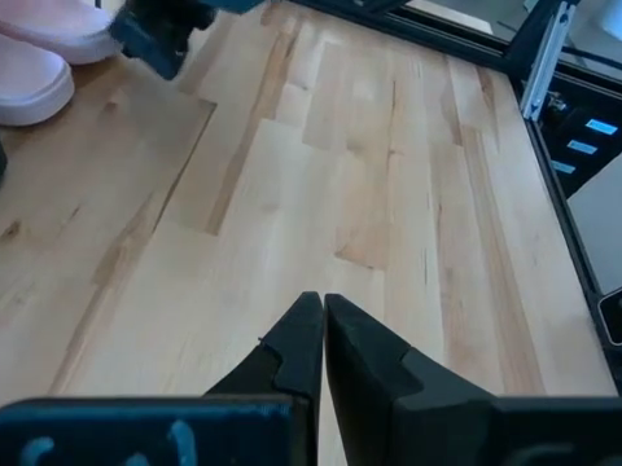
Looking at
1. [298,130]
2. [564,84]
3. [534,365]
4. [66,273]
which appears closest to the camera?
[66,273]

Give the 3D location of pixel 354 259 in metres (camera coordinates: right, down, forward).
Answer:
(0.034, 0.022, 0.342)

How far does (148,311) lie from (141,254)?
1.77 inches

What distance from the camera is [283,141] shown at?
407mm

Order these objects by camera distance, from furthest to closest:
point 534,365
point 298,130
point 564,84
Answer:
point 564,84, point 298,130, point 534,365

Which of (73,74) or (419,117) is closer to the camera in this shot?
(73,74)

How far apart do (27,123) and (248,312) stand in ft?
0.747

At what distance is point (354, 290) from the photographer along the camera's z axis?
0.323 meters

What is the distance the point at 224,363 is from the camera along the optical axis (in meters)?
0.259

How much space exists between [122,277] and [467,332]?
25.7 cm

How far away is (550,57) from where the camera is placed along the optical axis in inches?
23.12

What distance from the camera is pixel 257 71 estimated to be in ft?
1.541

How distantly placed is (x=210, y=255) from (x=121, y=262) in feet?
0.202

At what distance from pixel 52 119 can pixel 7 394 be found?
0.745ft

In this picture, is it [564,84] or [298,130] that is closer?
[298,130]

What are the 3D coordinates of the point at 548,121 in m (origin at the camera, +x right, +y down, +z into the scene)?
(0.378, -0.179, 0.691)

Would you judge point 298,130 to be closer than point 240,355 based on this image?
No

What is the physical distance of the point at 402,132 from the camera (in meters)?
0.477

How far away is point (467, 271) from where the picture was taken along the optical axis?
370 mm

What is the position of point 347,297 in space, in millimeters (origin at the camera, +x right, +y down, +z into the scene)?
(27, 48, 317)

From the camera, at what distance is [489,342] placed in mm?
329

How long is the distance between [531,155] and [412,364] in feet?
1.759

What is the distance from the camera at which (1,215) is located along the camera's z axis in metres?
0.274
